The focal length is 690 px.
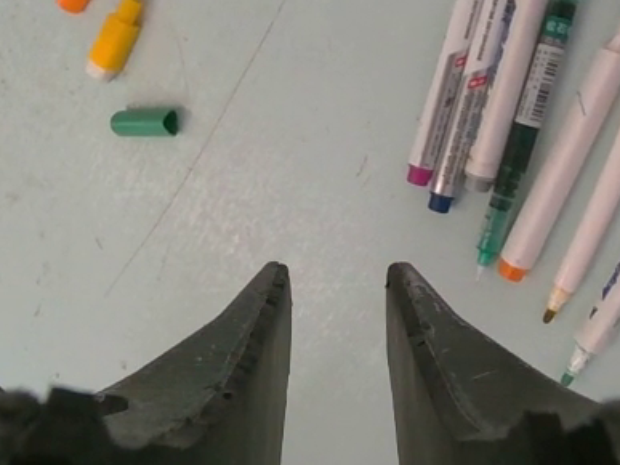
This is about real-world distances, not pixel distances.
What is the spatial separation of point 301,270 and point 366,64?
0.308ft

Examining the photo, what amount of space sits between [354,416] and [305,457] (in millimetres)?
35

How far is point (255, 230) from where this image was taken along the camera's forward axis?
314mm

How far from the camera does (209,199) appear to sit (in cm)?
32.1

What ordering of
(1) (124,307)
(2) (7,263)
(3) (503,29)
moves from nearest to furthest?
(3) (503,29) → (1) (124,307) → (2) (7,263)

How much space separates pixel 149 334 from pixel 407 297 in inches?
9.90

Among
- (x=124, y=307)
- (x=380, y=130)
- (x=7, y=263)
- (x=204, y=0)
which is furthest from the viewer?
(x=7, y=263)

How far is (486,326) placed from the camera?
28.1 centimetres

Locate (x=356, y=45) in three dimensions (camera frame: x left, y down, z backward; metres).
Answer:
(-0.019, -0.077, -0.280)

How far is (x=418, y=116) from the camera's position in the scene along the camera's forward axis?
27.6 centimetres

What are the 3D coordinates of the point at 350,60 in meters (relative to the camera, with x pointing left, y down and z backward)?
(-0.017, -0.071, -0.282)

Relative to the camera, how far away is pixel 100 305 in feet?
1.17

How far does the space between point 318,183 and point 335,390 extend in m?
0.09

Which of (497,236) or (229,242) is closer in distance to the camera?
(497,236)

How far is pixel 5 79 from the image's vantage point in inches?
13.96

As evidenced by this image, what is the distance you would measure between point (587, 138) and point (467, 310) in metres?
0.08

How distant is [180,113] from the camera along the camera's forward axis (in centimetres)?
31.9

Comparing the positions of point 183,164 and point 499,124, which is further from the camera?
point 183,164

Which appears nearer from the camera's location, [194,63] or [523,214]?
[523,214]

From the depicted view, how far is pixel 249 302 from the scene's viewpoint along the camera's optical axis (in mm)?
121

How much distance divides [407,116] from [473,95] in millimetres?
31

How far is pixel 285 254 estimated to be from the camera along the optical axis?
1.019 ft

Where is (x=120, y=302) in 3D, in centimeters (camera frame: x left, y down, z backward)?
(9.4, 3.4, -35.1)
